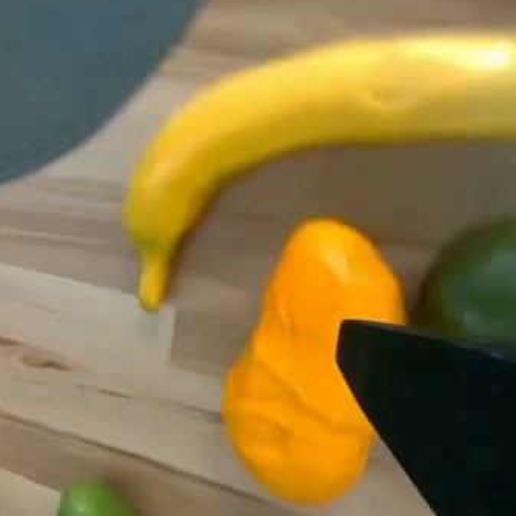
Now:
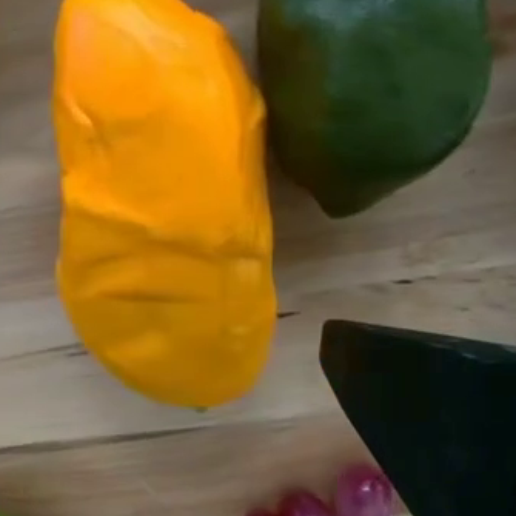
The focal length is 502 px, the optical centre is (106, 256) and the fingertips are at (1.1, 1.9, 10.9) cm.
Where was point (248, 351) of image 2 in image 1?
[331, 488]
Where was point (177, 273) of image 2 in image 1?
[307, 426]
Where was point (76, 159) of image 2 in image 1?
[271, 334]
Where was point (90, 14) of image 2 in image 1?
[312, 252]
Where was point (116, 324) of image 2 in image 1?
[254, 431]
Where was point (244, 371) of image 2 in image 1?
[325, 496]
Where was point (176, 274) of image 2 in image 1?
[305, 426]
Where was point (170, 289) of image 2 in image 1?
[299, 432]
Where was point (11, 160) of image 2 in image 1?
[216, 283]
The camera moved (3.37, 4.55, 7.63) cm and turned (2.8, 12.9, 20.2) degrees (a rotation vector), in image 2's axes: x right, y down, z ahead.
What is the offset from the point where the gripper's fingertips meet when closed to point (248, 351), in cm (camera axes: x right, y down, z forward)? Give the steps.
Same point in image 1: (331, 488)
Lens distortion: small
With the camera's turn undone = (331, 488) rotated by (-2.8, -12.9, -20.2) degrees = (275, 429)
Shift in y = 429 - 351 = 78 px
Pixels from centre = 429 - 256 = 173 px
Depth = (focal length * move down - pixels from centre * move ahead) / shift = (502 * 4.55 - 173 * 7.63) / 78 = (2284.1 - 1319.99) / 78 = 964.11 / 78 = 12.4 cm
Right of the camera = (x - centre x) * depth / focal length = (248 - 106) * 12.4 / 502 = 3.5 cm
Down from the camera = (y - centre y) * depth / focal length = (351 - 256) * 12.4 / 502 = 2.3 cm
From the fingertips = (right, down, depth) - fingertips = (3.5, 2.3, 12.4) - (1.1, 1.9, 10.9) = (2.4, 0.4, 1.5) cm
Between the fingers? maybe
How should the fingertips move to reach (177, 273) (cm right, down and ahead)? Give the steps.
Same point in image 1: (307, 426)
Lens distortion: small
With the camera's turn undone = (307, 426) rotated by (-2.8, -12.9, -20.2) degrees = (235, 383)
Shift in y = 383 - 273 = 110 px
Pixels from centre = 383 - 256 = 127 px
Depth = (focal length * move down - pixels from centre * move ahead) / shift = (502 * 4.55 - 127 * 7.63) / 110 = (2284.1 - 969.01) / 110 = 1315.09 / 110 = 12.0 cm
Right of the camera = (x - centre x) * depth / focal length = (177 - 106) * 12.0 / 502 = 1.7 cm
Down from the camera = (y - centre y) * depth / focal length = (273 - 256) * 12.0 / 502 = 0.4 cm
From the fingertips = (right, down, depth) - fingertips = (1.7, 0.4, 12.0) - (1.1, 1.9, 10.9) = (0.6, -1.5, 1.1) cm
Between the fingers? maybe
